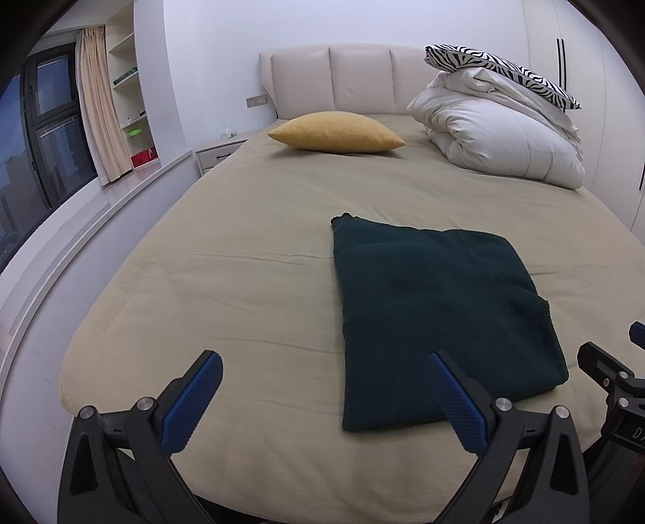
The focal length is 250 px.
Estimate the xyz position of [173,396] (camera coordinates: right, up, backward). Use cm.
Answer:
(-5.4, -4.2, -7.0)

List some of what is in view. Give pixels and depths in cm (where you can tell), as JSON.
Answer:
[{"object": "nightstand", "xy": [218, 153], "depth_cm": 162.8}, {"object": "folded white duvet", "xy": [500, 133], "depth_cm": 49.1}, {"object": "yellow cushion", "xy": [337, 132], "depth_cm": 67.9}, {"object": "zebra-print pillow", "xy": [501, 69]}, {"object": "dark green knit garment", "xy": [435, 315], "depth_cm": 22.4}, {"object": "beige bed sheet", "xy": [242, 282], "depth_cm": 32.0}]

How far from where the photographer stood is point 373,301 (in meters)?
0.24

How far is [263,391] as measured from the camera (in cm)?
20.9

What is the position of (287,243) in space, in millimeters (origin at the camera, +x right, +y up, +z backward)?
(-55, 56, -376)

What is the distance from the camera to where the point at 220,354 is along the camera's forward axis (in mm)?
241

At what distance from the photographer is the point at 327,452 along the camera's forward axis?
165mm

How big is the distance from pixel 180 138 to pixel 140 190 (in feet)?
2.39

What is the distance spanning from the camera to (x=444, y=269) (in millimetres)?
268

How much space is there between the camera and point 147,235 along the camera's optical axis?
470 millimetres

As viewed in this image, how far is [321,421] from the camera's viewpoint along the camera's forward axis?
0.18m

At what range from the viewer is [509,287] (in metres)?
0.23

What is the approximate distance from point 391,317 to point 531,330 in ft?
0.53

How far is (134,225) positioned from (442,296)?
5.024 feet

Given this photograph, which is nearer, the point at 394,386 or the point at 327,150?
the point at 394,386

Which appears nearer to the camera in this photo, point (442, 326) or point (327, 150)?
point (442, 326)

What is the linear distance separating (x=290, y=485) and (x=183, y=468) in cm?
10.0

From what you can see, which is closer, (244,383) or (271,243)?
(244,383)
